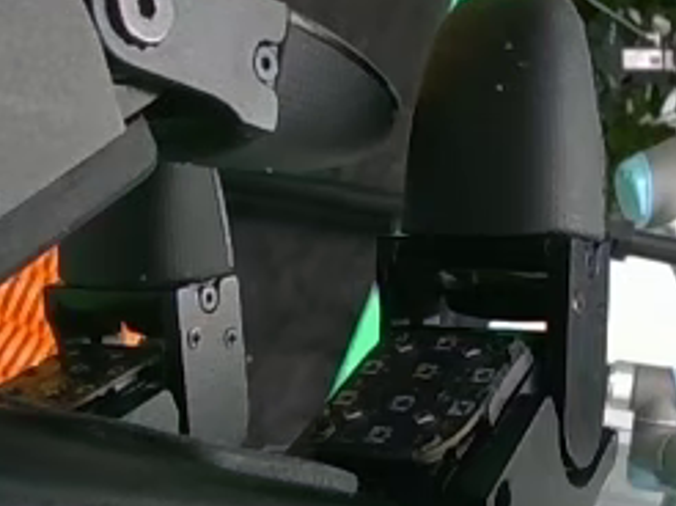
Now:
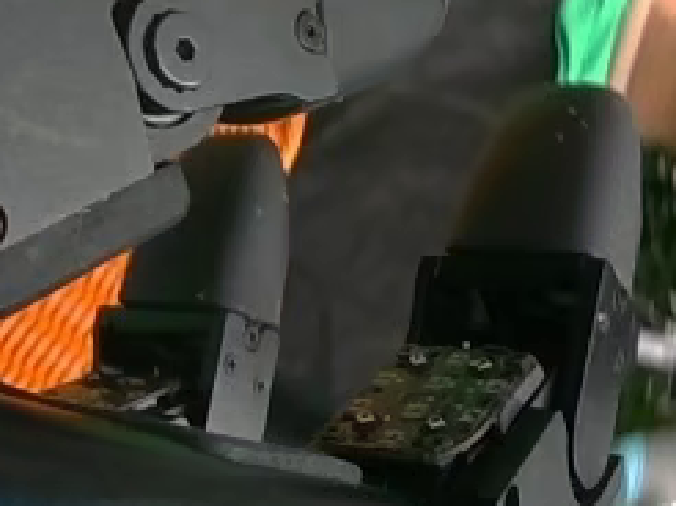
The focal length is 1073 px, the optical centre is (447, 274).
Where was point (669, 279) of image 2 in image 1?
out of view
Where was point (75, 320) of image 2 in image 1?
hidden
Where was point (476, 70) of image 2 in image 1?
out of view
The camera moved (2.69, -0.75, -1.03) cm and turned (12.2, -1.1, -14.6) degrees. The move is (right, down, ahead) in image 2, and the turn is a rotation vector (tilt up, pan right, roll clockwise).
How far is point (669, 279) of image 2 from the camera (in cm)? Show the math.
Match in image 1: out of view, so can't triangulate
Depth by eye ~ 500.9 cm
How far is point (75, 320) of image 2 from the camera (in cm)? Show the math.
Match in image 1: hidden, so can't triangulate
Depth by eye ~ 43.5 cm
